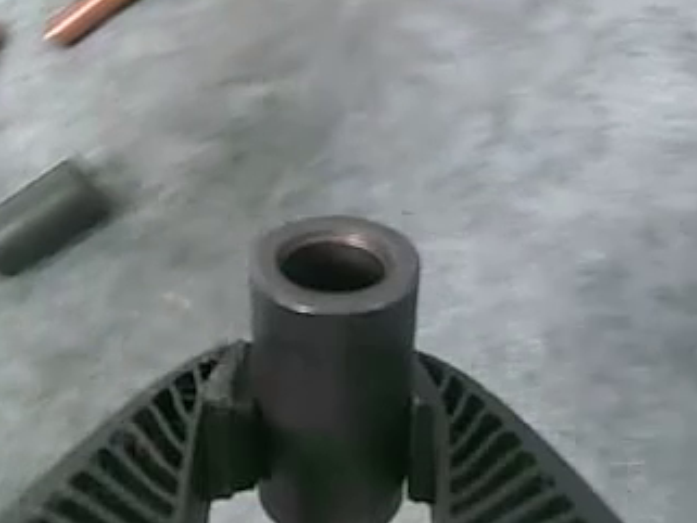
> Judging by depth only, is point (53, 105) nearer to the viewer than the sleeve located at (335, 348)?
no
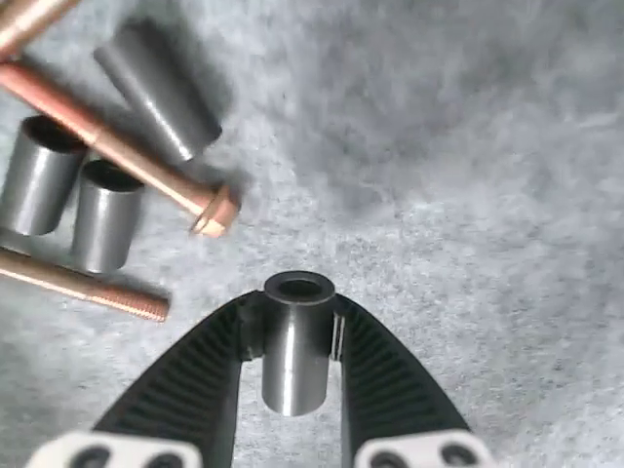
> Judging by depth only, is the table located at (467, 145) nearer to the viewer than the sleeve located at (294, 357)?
no
